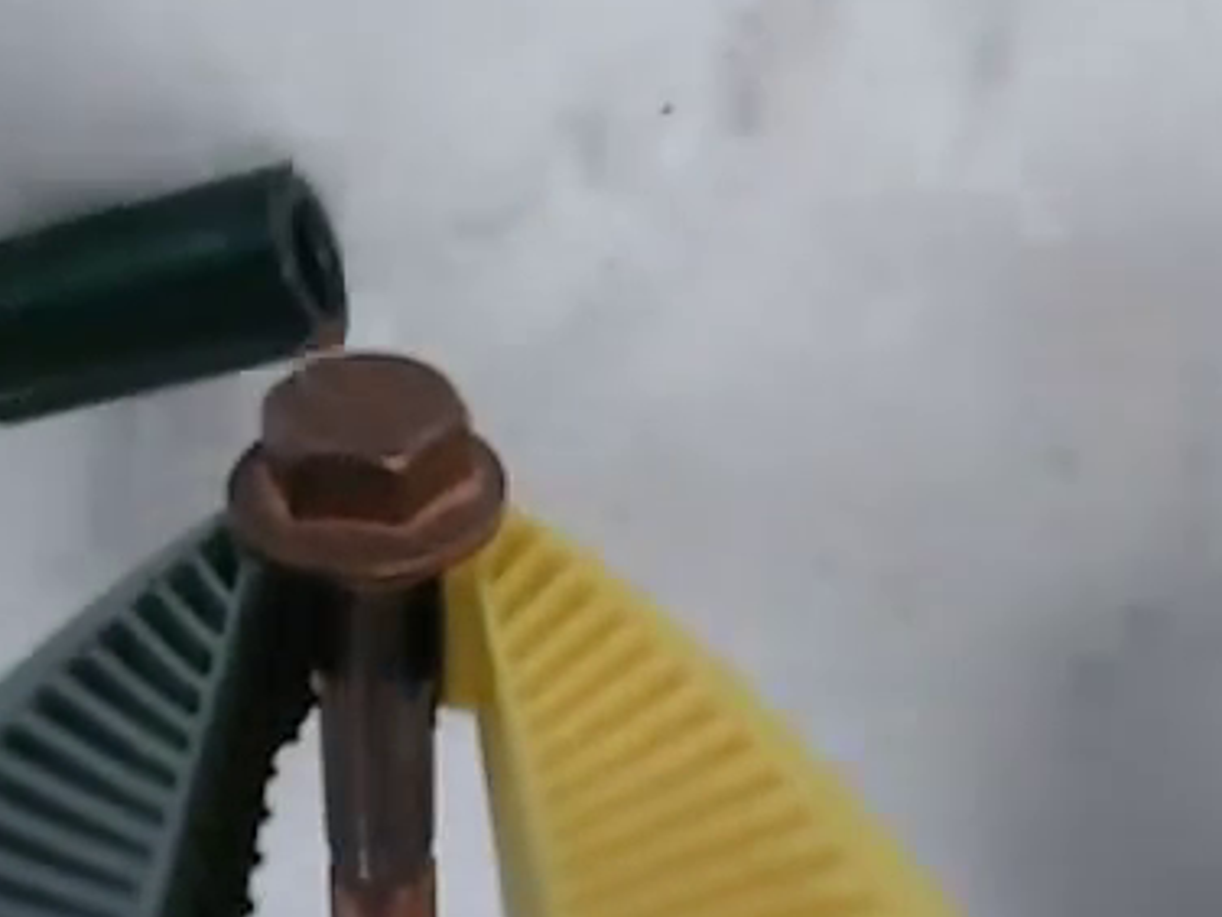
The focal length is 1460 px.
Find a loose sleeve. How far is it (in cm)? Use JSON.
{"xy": [141, 291], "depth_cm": 13.4}
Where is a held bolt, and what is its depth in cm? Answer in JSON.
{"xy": [375, 785], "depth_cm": 12.3}
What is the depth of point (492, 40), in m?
0.133
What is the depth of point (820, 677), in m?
0.177
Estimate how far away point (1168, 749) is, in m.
0.182
